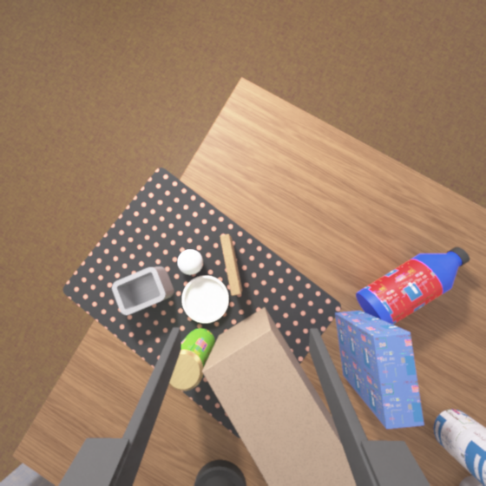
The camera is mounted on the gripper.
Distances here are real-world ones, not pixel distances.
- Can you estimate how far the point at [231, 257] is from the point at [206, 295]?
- 10 cm
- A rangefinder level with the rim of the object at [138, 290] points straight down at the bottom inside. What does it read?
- 4 cm
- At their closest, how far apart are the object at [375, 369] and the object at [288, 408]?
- 5 cm
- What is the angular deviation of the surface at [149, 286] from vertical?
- 90 degrees
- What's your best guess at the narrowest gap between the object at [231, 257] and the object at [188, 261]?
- 4 cm
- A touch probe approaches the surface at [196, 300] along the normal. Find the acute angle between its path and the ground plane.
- 90 degrees
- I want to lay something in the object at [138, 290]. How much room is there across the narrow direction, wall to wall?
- 4 cm
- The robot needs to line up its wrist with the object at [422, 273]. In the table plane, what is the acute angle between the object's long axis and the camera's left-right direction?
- 31 degrees
